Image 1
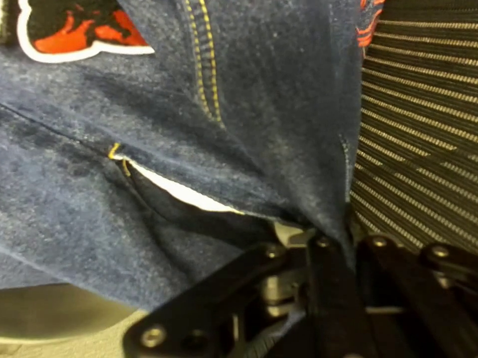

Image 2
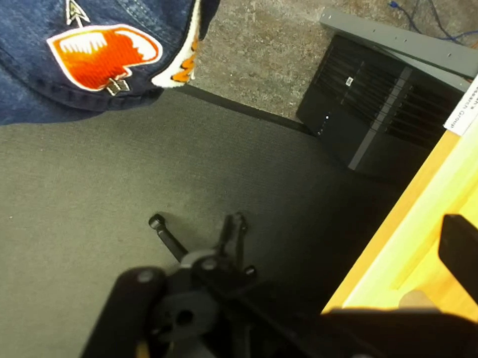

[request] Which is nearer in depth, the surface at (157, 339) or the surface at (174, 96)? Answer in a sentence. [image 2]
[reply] Checking the surface at (157, 339) against the surface at (174, 96), the one with less depth is the surface at (157, 339).
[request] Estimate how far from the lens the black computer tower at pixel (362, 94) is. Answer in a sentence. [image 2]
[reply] The camera sees the black computer tower at pixel (362, 94) at a depth of 1.083 m.
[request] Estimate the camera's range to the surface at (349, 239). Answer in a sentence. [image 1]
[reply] From where the picture was taken, the surface at (349, 239) is about 0.137 m away.
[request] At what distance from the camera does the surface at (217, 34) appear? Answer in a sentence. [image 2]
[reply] The range from the camera to the surface at (217, 34) is 1.223 m.
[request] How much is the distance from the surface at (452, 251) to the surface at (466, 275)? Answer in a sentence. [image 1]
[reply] The surface at (452, 251) and the surface at (466, 275) are 0.011 m apart.
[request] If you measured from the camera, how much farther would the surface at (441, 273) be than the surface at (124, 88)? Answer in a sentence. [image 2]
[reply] Compared with the surface at (124, 88), the surface at (441, 273) is farther from the lens by 0.515 m.
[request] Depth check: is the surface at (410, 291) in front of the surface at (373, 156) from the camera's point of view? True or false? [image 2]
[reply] true
